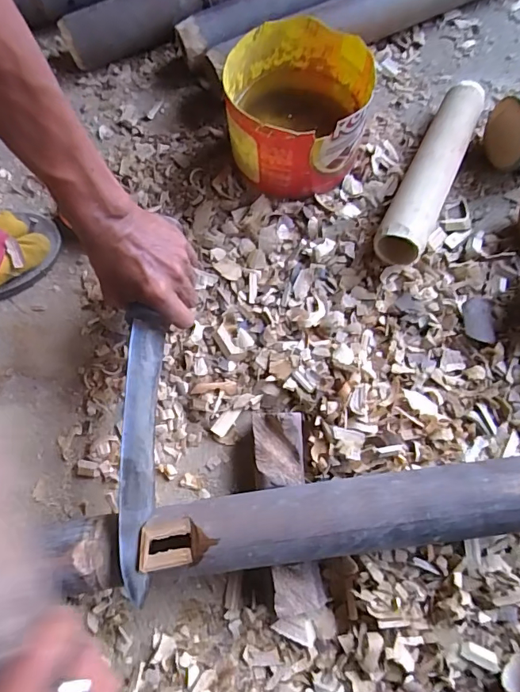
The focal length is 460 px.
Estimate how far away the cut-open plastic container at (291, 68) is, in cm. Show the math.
Edges: (300, 15), (300, 198)
Physical size ≈ 19.6 cm
Size in pixels = 198 - 15 = 183 px
Distance = focal length * physical size / size in pixels = 460 * 19.6 / 183 = 49.3 cm
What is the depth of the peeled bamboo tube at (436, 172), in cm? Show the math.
Edges: (478, 83), (387, 264)
Physical size ≈ 21.6 cm
Size in pixels = sqrt((478 - 387)^2 + (264 - 83)^2) = 203 px
Distance = focal length * physical size / size in pixels = 460 * 21.6 / 203 = 48.9 cm
